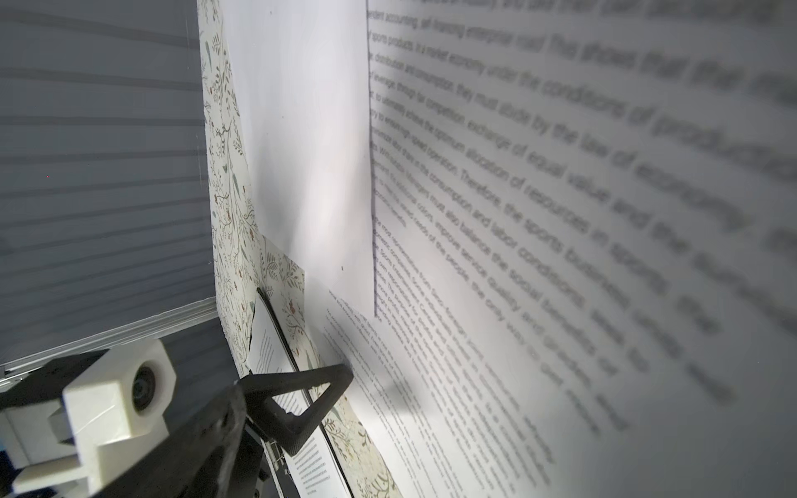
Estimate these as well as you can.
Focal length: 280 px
Q1. Suppose two grippers wait at opposite side edges of the image. Which one, right or left, has the shorter reach to the page seen at <574, 355>?
A1. right

Q2. Relative to the page seen at <574, 355>, is a rightward gripper move in the camera view a move toward or away from it?
A2. toward

